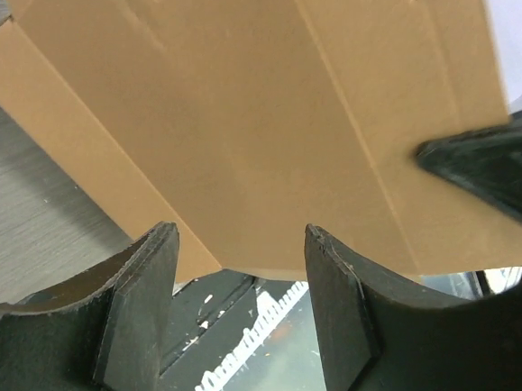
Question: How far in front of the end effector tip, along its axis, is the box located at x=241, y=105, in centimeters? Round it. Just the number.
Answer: 7

